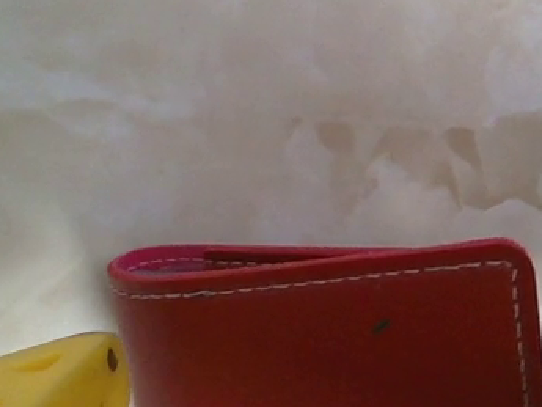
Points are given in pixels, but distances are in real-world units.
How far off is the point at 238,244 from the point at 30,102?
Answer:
49 millimeters.
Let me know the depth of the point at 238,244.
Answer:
134 millimeters.
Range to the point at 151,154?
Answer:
124 millimeters.
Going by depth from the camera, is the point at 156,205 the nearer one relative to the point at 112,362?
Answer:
No.
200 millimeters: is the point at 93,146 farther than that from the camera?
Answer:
No.
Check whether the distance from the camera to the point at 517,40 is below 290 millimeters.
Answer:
Yes.
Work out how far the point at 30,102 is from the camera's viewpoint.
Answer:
114 millimeters.
